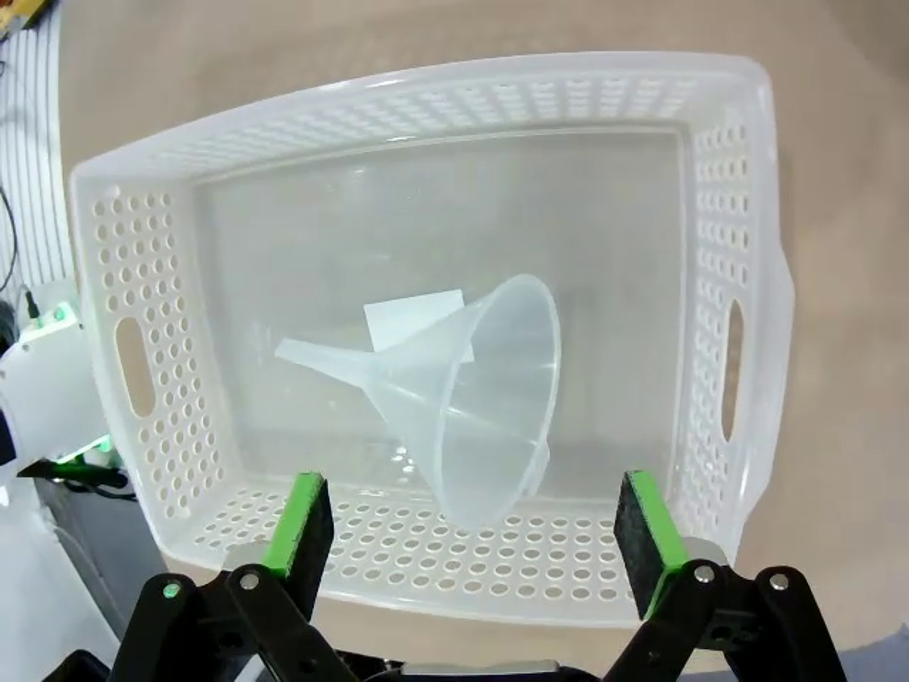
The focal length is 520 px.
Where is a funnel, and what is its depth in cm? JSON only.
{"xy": [469, 412], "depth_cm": 24.8}
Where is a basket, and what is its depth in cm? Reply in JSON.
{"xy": [611, 176], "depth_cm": 21.1}
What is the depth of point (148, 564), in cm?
160.6
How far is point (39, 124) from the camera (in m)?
0.436
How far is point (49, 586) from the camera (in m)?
1.616
